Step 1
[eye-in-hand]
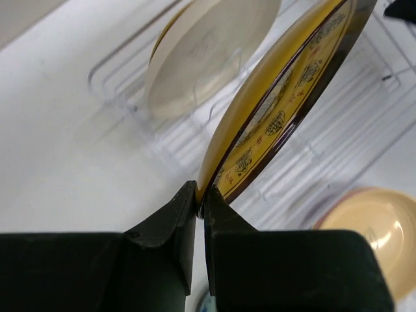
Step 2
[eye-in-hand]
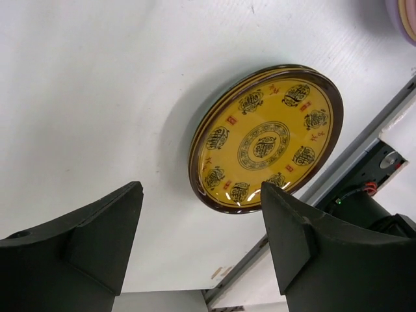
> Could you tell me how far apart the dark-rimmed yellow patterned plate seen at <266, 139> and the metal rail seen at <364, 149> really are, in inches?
6.9
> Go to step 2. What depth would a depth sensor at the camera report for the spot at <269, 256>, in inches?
16.3
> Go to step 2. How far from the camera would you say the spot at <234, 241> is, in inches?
13.9
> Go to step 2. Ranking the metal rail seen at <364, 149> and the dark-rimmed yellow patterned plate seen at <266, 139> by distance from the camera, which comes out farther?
metal rail
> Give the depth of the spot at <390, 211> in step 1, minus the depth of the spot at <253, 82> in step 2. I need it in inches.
9.2
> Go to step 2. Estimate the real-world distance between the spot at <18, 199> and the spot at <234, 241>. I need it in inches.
10.1
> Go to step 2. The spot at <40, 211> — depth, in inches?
8.3
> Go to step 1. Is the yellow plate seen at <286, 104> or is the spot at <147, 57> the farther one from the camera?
spot at <147, 57>
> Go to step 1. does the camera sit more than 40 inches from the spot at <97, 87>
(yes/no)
No.
